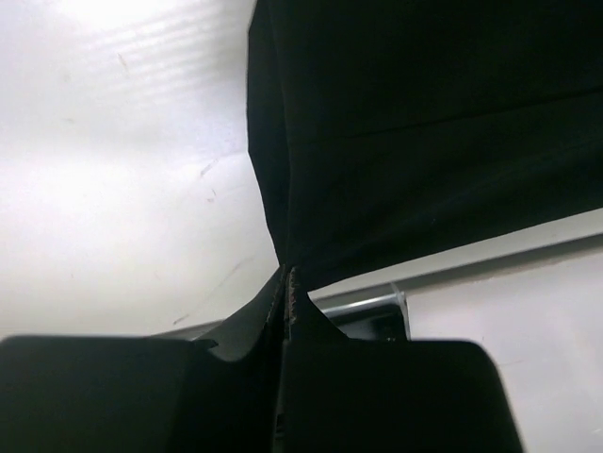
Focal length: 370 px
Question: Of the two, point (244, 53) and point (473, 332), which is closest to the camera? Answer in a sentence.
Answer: Point (244, 53) is in front.

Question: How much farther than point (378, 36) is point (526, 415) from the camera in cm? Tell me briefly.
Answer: By about 26.2 centimetres.

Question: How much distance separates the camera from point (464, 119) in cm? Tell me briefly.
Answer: Maybe 18.6 centimetres.

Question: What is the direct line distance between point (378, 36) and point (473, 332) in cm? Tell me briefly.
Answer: About 26.4 centimetres, straight-line.

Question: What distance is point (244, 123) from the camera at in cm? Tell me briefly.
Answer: 18.7 centimetres.

